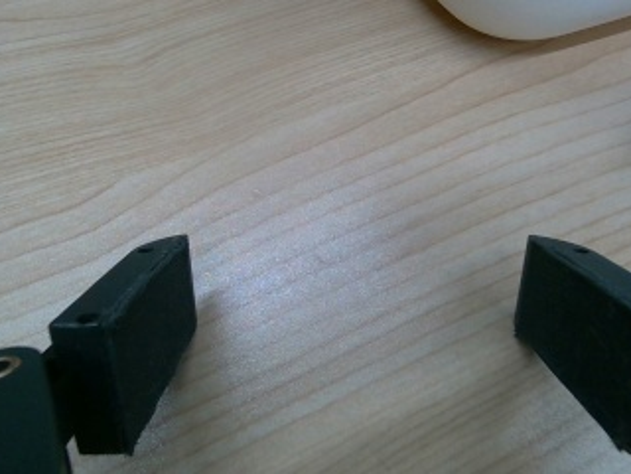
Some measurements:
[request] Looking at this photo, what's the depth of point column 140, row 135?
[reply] 13.1 cm
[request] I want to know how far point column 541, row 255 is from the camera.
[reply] 8.1 cm
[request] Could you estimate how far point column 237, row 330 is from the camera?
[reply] 10.2 cm
